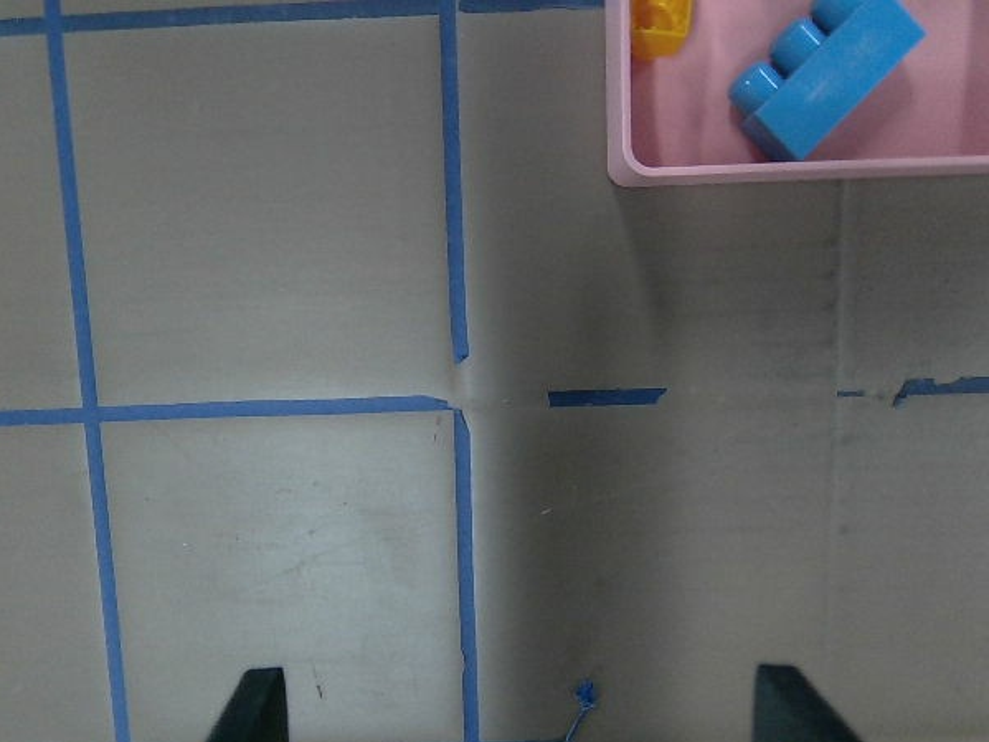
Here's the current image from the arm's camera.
Straight-line range from the fingertips to the blue block: 0.407m.
